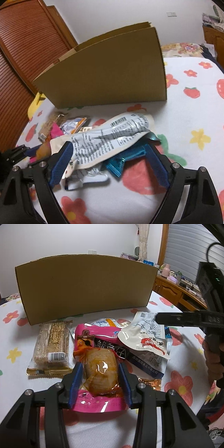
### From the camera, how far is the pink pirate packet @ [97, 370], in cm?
9.4 cm

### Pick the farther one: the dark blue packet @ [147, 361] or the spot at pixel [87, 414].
The dark blue packet @ [147, 361]

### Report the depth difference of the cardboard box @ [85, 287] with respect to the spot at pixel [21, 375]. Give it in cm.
7.7 cm

